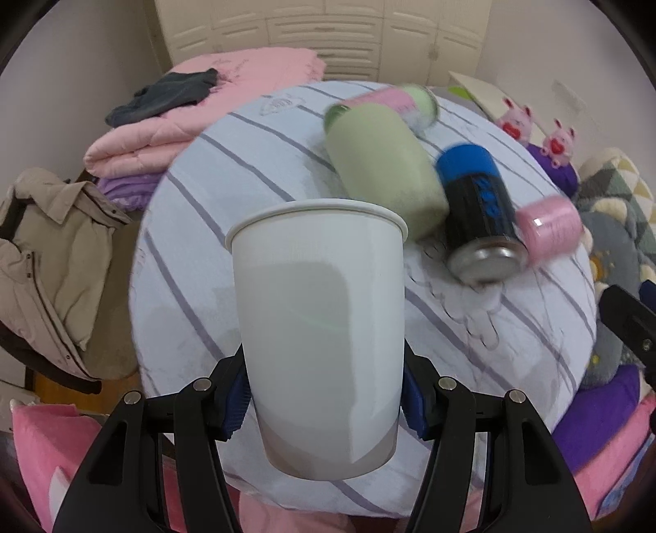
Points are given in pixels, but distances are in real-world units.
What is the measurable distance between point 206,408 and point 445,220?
19.3cm

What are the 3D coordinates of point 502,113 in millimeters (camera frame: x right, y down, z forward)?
(904, -786, 843)

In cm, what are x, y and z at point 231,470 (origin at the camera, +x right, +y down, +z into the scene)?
(-6.2, 13.9, 12.5)

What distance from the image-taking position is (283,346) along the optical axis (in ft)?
0.245

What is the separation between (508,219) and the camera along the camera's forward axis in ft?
0.445

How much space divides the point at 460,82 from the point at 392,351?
1.647m

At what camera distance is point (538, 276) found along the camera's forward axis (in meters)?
0.179

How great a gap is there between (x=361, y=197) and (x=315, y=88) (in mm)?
292

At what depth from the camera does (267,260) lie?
7.7 cm

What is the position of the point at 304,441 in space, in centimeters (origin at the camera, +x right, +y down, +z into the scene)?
(-0.6, 5.8, 7.2)

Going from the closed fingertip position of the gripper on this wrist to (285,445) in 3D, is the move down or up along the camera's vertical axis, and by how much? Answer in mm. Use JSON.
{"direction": "down", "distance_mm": 28}

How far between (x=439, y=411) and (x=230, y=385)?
2.79 inches

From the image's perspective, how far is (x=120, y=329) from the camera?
0.451 metres

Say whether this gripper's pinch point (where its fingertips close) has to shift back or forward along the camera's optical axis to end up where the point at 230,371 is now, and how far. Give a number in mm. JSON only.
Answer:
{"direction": "back", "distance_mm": 46}

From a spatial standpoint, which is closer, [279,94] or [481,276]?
[481,276]

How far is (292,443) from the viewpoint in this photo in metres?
0.073

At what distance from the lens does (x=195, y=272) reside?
7.36 inches

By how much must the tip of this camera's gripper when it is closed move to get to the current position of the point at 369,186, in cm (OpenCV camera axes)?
(3.3, -9.3, 3.8)

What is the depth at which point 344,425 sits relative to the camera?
0.071 meters

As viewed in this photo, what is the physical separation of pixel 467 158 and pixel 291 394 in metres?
0.209

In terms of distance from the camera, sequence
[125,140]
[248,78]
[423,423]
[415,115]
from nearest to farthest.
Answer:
1. [423,423]
2. [415,115]
3. [125,140]
4. [248,78]

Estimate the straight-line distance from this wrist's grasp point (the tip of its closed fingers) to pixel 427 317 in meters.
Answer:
0.084

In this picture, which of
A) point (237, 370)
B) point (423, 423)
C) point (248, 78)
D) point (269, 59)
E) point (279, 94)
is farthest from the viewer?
point (269, 59)

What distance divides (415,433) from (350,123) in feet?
0.758

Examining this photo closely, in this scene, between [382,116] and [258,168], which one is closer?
[382,116]

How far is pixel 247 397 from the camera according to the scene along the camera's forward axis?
0.296 ft

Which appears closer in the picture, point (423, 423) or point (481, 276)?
point (423, 423)
